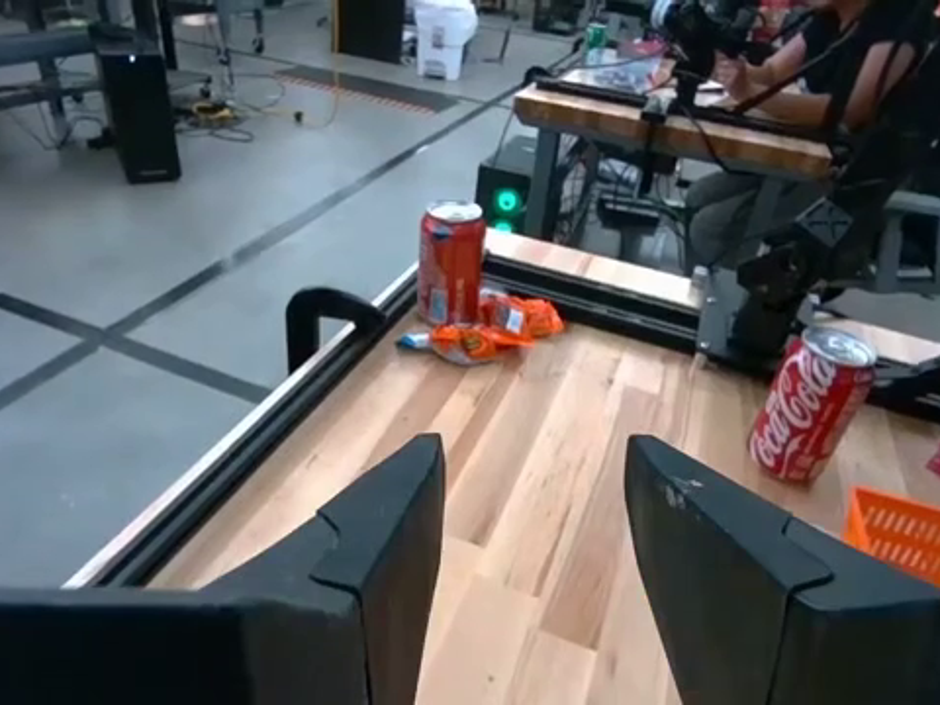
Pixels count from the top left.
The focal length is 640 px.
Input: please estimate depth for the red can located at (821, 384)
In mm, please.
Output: about 481 mm
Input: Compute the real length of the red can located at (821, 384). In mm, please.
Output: about 129 mm
